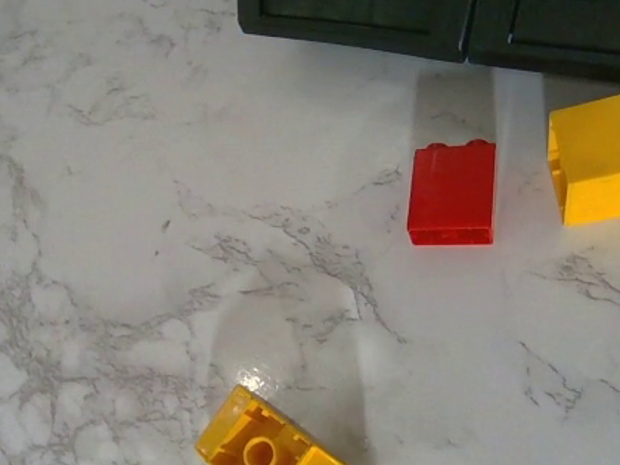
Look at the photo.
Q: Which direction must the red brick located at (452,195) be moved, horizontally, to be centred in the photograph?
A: Left.
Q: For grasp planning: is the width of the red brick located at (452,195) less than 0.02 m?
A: No.
